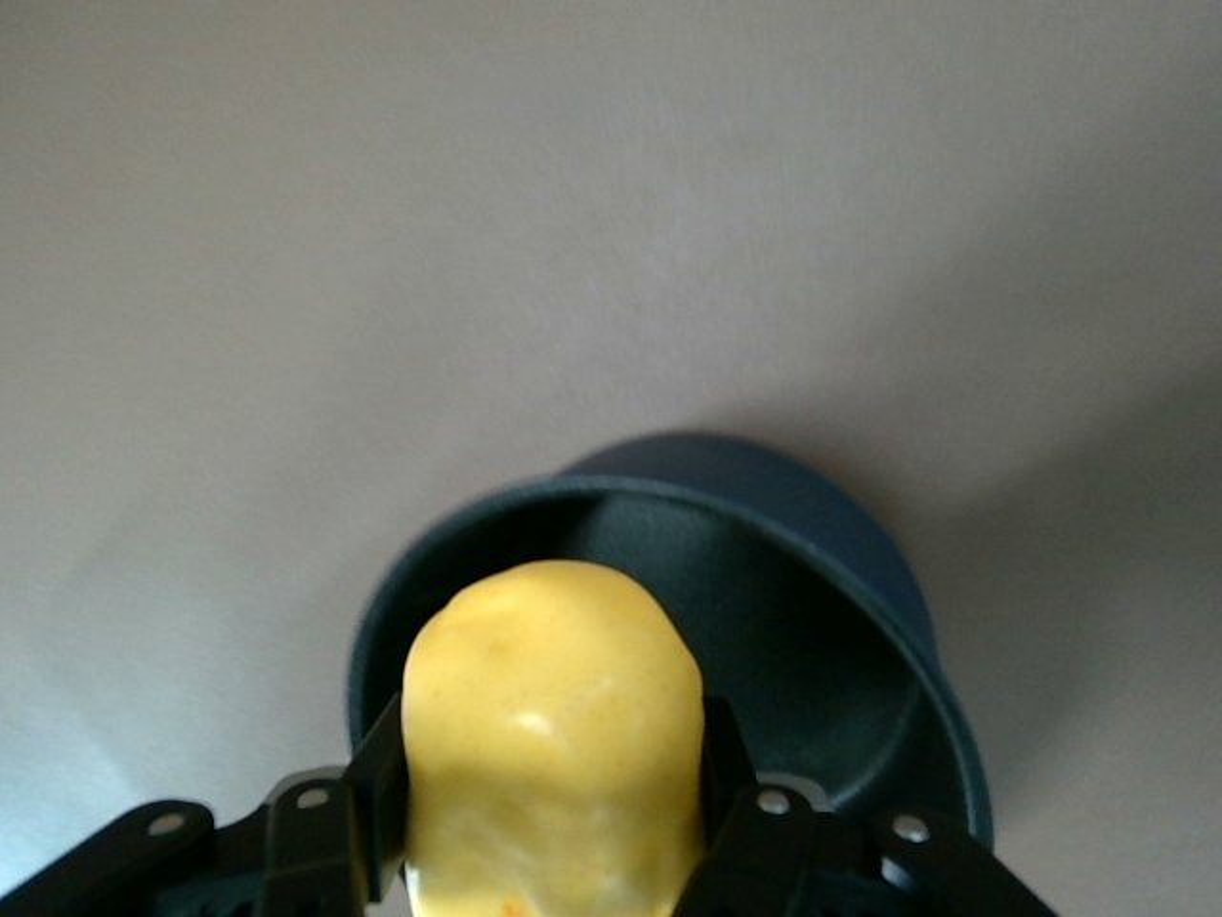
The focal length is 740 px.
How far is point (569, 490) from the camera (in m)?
0.195
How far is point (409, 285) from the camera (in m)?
0.269
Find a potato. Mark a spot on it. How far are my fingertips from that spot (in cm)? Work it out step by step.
Where the fingertips would meet: at (567, 730), depth ≈ 16.4 cm
Potato: at (550, 736), depth ≈ 11.4 cm
Ahead = object depth − fingertip depth = 11.4 − 16.4 = -5.0 cm
Right of the fingertips ≈ 0.1 cm
Down from the fingertips ≈ -1.7 cm
Distance = √(ahead² + right² + down²) = √((-5.0)² + 0.1² + (-1.7)²) = 5.3 cm
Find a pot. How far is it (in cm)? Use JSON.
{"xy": [841, 629], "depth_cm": 23.7}
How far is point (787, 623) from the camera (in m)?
0.242
